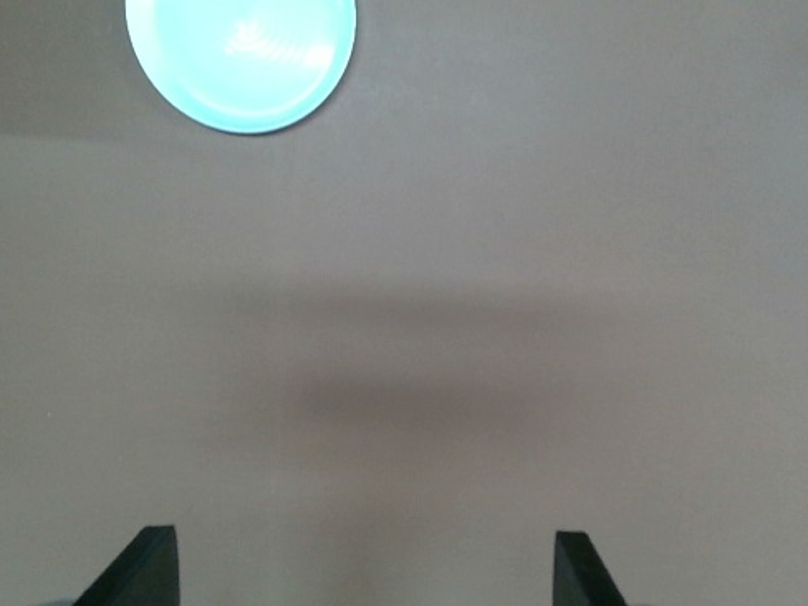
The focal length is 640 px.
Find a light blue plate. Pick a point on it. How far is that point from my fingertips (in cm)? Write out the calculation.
Where the fingertips would meet: at (372, 547), depth ≈ 16.4 cm
Light blue plate: at (240, 20), depth ≈ 53.2 cm
Ahead = object depth − fingertip depth = 53.2 − 16.4 = 36.8 cm
Right of the fingertips ≈ -13.4 cm
Down from the fingertips ≈ -30.5 cm
Distance = √(ahead² + right² + down²) = √(36.8² + (-13.4)² + (-30.5)²) = 49.6 cm
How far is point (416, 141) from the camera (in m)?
0.56
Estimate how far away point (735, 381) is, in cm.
62.4
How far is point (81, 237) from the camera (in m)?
0.57
